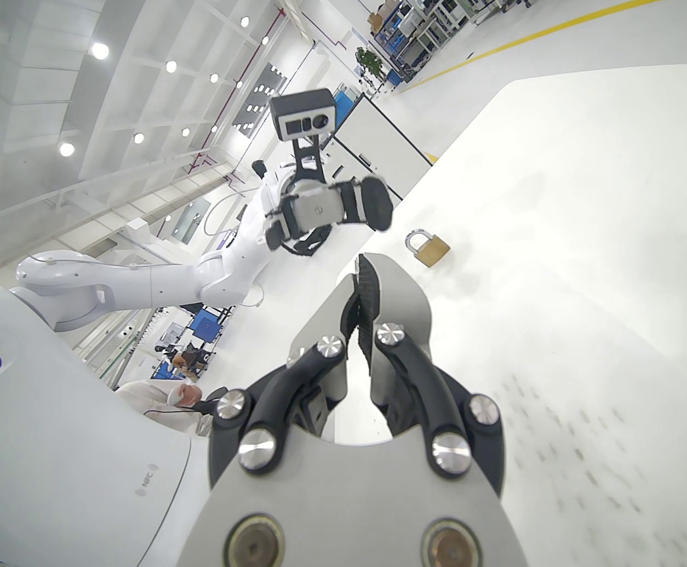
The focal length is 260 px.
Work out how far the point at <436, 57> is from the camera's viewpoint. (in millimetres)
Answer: It's roughly 4888 millimetres from the lens.
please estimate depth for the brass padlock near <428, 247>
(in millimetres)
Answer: Looks like 380 millimetres.
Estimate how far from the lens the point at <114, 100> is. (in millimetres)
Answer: About 3100 millimetres from the camera.
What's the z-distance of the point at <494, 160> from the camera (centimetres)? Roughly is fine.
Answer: Somewhere near 41 centimetres.
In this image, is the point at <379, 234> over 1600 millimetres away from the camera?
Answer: No
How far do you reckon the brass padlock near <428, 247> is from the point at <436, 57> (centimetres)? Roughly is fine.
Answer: It's about 664 centimetres.
